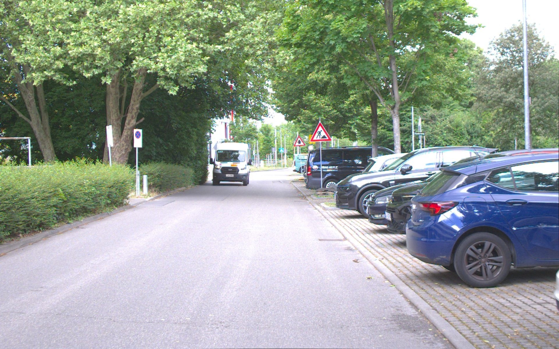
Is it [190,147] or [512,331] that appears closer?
[512,331]

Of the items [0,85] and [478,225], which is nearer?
[478,225]

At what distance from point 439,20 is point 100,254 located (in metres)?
14.9

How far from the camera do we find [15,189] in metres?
15.6

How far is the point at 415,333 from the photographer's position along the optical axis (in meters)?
8.94

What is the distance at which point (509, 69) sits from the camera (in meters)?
52.7

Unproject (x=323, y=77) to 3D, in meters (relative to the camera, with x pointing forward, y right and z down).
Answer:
(34.29, 1.58, -3.20)

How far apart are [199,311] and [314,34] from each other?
1984cm

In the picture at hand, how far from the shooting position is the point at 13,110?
50.7m

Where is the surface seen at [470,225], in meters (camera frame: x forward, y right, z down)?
(11.09, 2.15, 0.60)

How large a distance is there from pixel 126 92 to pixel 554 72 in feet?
73.6

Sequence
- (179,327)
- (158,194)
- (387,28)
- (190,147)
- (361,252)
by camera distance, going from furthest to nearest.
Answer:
(190,147)
(158,194)
(387,28)
(361,252)
(179,327)

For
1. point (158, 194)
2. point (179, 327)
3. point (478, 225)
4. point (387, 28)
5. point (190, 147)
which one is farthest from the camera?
point (190, 147)

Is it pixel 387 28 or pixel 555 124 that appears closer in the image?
pixel 387 28

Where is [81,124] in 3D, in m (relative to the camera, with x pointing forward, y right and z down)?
(48.12, -9.49, -2.22)

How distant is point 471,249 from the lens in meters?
11.0

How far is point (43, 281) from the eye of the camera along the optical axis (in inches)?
496

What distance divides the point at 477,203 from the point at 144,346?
4550 millimetres

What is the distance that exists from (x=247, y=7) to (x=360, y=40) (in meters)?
10.4

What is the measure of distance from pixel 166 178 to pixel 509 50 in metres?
22.4

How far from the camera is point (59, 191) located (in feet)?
62.1

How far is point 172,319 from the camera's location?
9.62 m

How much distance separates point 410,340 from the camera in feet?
27.9
